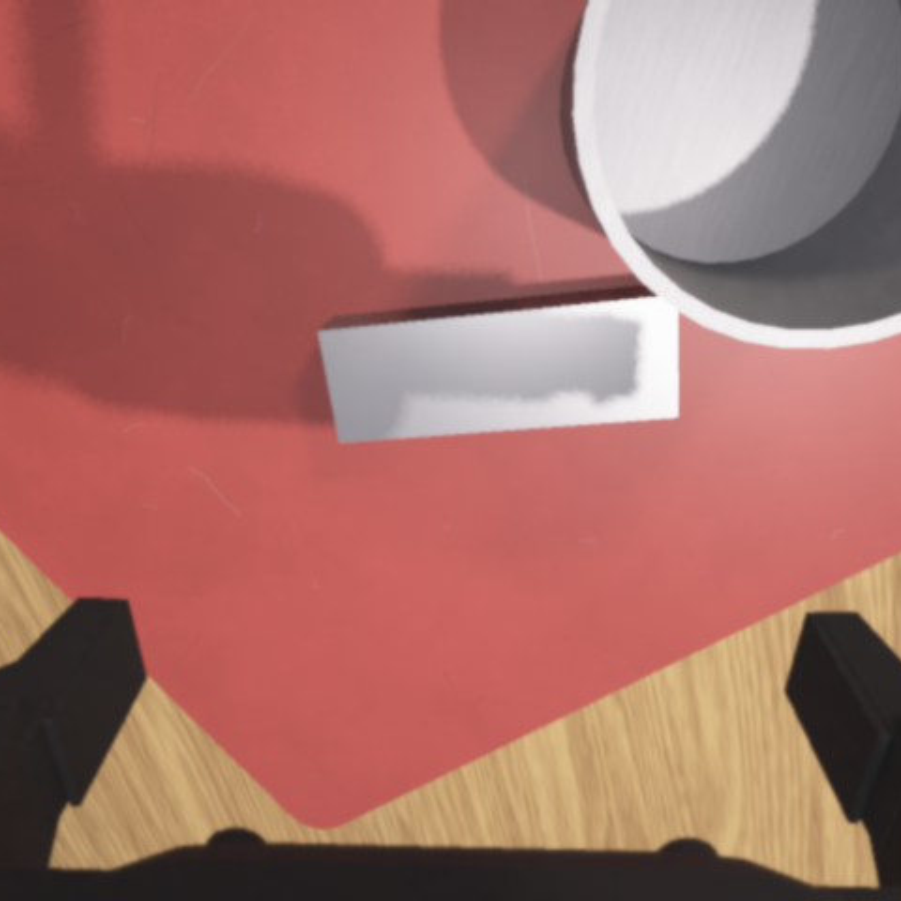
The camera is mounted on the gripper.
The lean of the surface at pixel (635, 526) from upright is 90 degrees.
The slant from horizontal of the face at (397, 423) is 0 degrees.
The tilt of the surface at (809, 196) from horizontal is 0 degrees.
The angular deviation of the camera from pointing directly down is 24 degrees.
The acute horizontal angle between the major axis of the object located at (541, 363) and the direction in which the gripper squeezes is 7 degrees.
